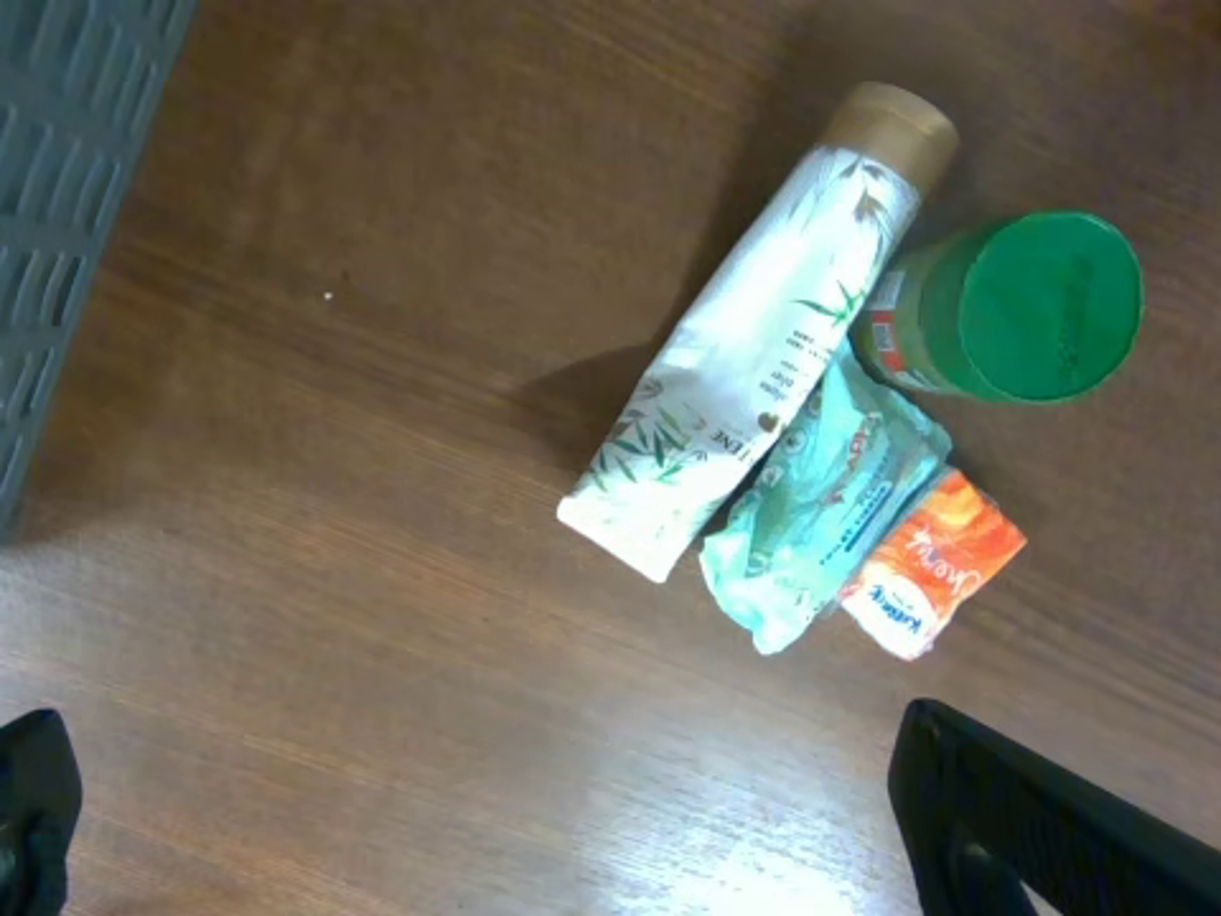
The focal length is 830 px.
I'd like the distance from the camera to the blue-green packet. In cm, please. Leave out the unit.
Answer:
32.9
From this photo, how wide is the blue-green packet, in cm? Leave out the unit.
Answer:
5.7
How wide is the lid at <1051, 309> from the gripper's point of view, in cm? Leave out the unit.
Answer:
6.4
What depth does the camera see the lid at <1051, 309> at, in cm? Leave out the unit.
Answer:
28.0
